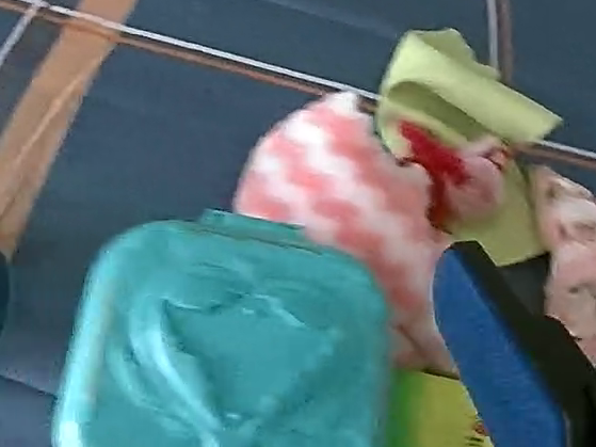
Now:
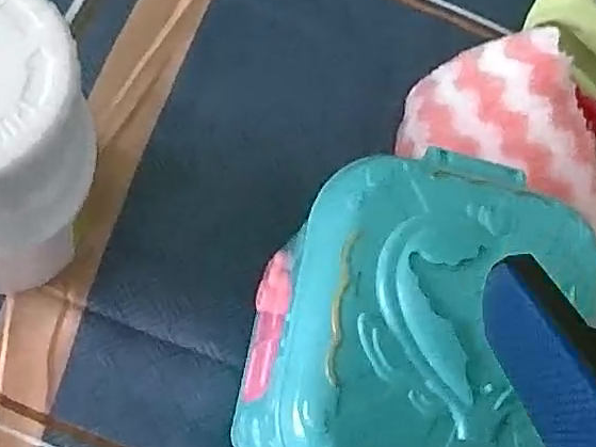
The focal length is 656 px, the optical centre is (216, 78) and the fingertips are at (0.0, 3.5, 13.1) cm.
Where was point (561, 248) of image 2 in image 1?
[329, 293]
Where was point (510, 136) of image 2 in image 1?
[315, 195]
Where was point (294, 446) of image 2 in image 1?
out of view
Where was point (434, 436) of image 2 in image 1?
out of view
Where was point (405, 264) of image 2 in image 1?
[157, 309]
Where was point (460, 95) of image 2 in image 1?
[272, 162]
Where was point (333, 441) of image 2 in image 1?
out of view
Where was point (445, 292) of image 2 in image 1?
[196, 333]
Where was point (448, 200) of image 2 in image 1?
[209, 254]
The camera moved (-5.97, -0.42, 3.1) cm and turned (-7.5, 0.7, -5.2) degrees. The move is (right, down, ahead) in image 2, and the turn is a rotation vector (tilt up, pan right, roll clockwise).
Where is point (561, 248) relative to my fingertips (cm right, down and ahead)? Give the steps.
In image 1: (329, 293)
Lens distortion: too large to triangulate
Estimated depth: about 13.7 cm
Right of the camera: about 8.2 cm
Down from the camera: about 4.0 cm
From the fingertips = (right, down, depth) - fingertips = (8.2, 4.0, 13.7) - (0.0, 3.5, 13.1) = (8.2, 0.5, 0.6) cm
Would closing now pinch that exact spot? no
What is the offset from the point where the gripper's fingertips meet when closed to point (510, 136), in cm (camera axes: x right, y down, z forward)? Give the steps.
In image 1: (315, 195)
Lens distortion: too large to triangulate
Estimated depth: about 17.9 cm
Right of the camera: about 8.7 cm
Down from the camera: about 1.7 cm
From the fingertips = (right, down, depth) - fingertips = (8.7, 1.7, 17.9) - (0.0, 3.5, 13.1) = (8.7, -1.8, 4.8) cm
Would closing now pinch that exact spot? no
